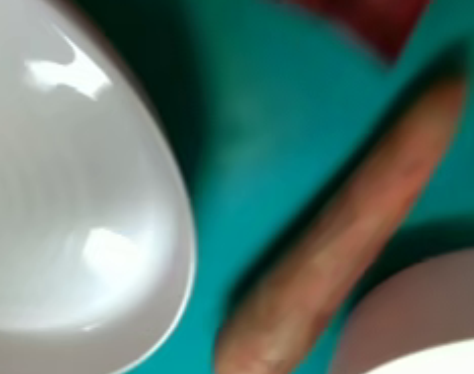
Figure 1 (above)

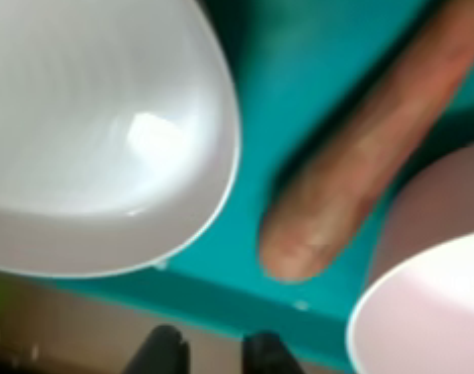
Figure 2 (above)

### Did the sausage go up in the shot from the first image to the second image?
yes

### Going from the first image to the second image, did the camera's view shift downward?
yes

